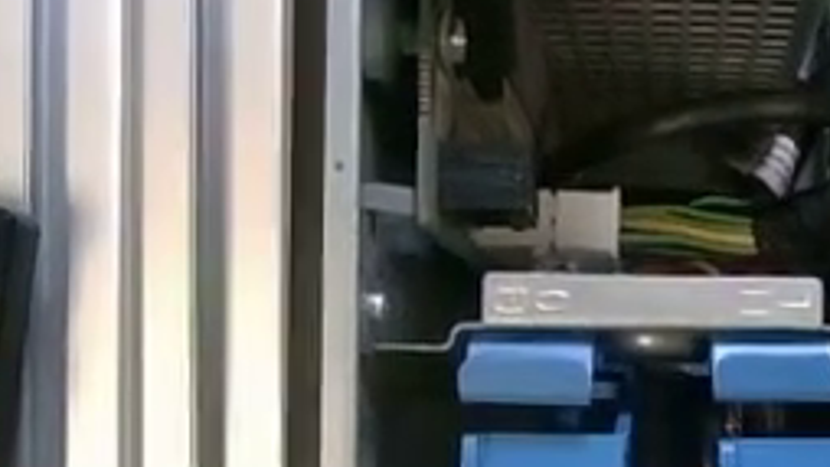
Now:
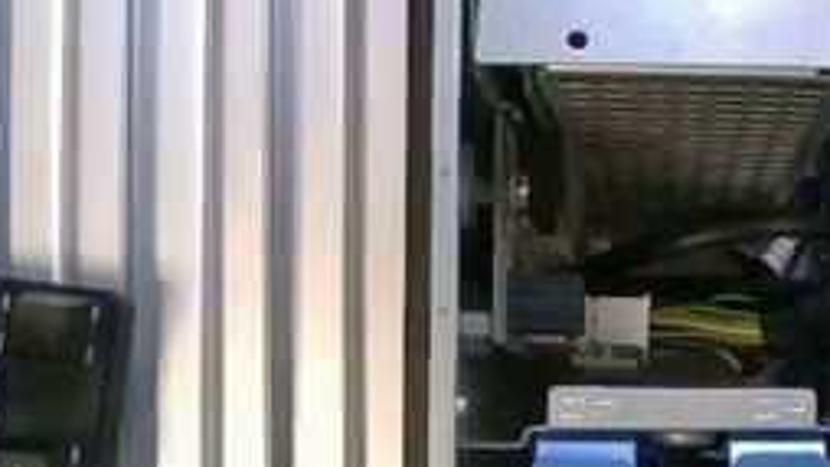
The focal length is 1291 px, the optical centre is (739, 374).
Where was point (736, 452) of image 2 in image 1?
[721, 355]
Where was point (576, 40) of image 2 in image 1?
out of view
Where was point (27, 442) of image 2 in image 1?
out of view
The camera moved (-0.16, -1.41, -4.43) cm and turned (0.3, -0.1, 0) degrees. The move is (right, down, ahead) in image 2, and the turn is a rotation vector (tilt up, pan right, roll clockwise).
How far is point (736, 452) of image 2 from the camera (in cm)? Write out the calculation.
Match in image 1: (721, 355)
Lens distortion: small
Corrected for the turn = (721, 355) rotated by (-0.3, 0.1, 0) degrees = (723, 362)
Parallax in y = 362 - 452 = -90 px
Pixels from centre = 362 - 374 = -12 px
Depth = (focal length * move down - pixels from centre * move ahead) / parallax = (1291 * (-1.41) - (-12) * (-4.43)) / (-90) = (-1820.31 - 53.16) / (-90) = -1873.47 / (-90) = 20.8 cm
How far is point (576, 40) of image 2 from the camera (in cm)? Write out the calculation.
Match in image 1: out of view, so can't triangulate
Depth ≈ 20.2 cm
